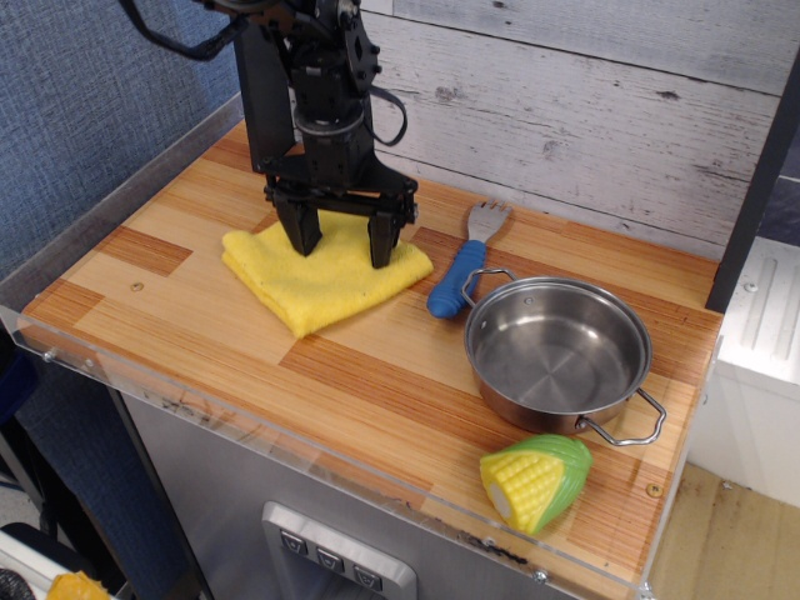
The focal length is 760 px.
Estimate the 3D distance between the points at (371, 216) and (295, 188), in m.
0.058
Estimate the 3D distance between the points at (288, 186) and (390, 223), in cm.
7.2
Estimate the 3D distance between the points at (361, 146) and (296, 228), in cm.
7.2
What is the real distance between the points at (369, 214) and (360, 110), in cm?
7.1
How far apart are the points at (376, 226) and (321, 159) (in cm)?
5.5
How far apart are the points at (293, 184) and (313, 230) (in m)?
0.048
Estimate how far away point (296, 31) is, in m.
0.377
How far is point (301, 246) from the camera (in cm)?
51.4
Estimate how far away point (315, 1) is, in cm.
35.6
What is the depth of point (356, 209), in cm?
48.3
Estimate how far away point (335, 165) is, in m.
0.453
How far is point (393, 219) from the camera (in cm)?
47.1
